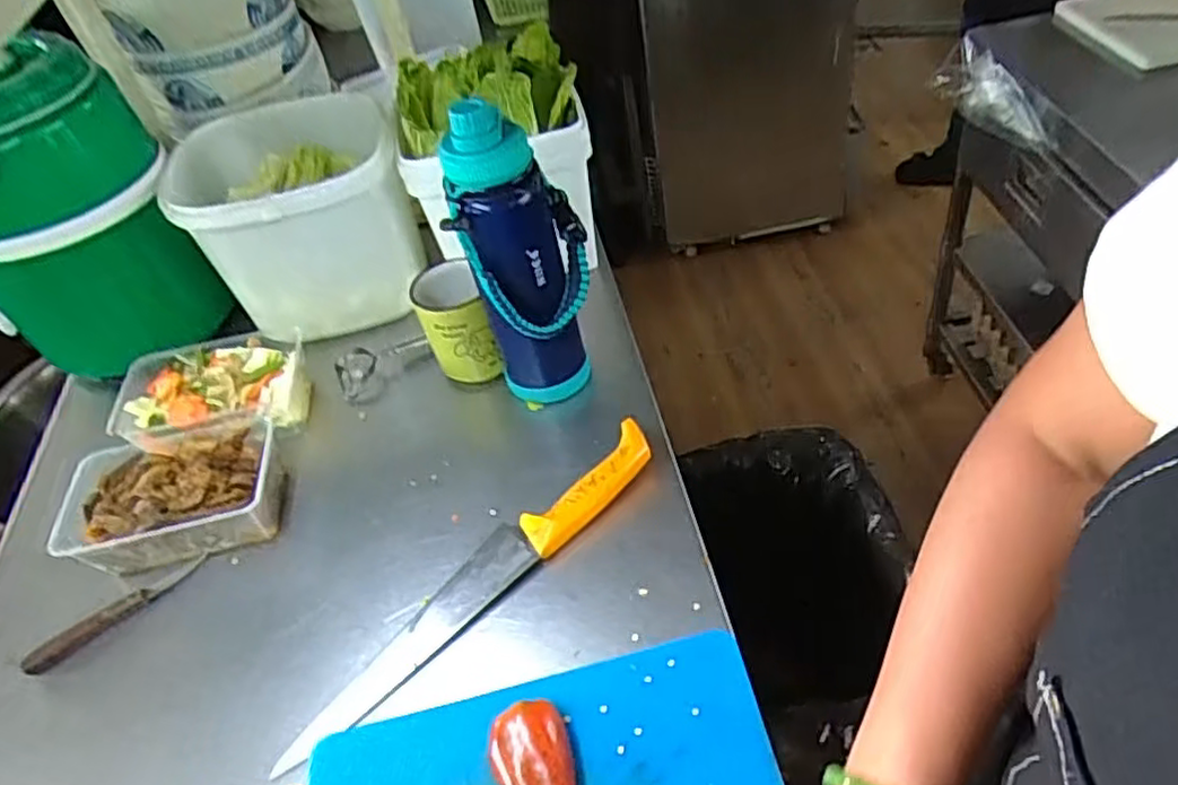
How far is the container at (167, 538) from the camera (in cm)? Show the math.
Edges: (53, 523), (287, 483)
Physical size ≈ 20.9 cm
Size in pixels = √((287 - 53)² + (523 - 483)²) = 237 px
Focal length ≈ 770 px
Depth = focal length · physical size / size in pixels = 770 · 20.9 / 237 = 67.9 cm
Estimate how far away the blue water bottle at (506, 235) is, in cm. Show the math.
Edges: (458, 100), (579, 392)
Physical size ≈ 27.0 cm
Size in pixels = √((579 - 458)² + (392 - 100)²) = 316 px
Depth = focal length · physical size / size in pixels = 770 · 27.0 / 316 = 65.8 cm
